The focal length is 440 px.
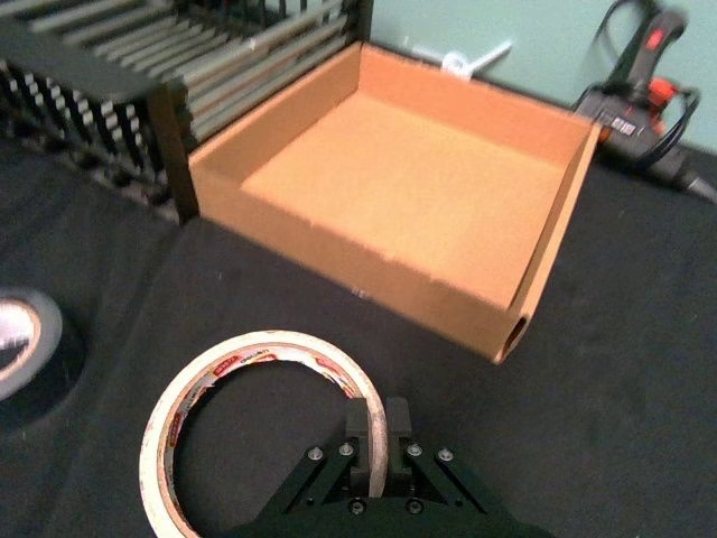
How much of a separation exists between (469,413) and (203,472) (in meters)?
0.12

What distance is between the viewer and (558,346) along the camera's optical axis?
23.0 centimetres

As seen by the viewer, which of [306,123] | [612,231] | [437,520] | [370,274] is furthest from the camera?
[306,123]

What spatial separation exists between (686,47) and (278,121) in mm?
320

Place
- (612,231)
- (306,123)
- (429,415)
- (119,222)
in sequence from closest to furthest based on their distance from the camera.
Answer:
(429,415) → (119,222) → (612,231) → (306,123)

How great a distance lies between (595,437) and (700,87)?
319mm

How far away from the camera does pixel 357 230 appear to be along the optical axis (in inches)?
10.81

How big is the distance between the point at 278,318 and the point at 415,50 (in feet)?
1.17

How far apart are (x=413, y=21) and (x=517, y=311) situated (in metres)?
0.36

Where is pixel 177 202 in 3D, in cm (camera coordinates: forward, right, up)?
(25.3, -10.5, 4.2)

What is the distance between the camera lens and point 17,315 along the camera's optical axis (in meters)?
0.19

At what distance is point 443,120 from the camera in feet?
1.20

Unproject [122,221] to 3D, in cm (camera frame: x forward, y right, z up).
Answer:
(26.5, -14.4, 3.3)

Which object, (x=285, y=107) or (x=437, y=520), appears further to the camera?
(x=285, y=107)

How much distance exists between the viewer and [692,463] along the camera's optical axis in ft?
0.64

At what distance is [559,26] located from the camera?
37.5 centimetres

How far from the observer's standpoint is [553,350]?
0.23m

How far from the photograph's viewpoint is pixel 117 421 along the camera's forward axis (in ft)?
0.61

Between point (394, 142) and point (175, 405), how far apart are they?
0.25 meters

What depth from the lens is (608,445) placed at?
0.645 feet

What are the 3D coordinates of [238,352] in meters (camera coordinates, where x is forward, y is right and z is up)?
(0.193, -0.054, -0.034)

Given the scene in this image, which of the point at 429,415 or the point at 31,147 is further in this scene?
the point at 31,147

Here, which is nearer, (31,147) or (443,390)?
(443,390)
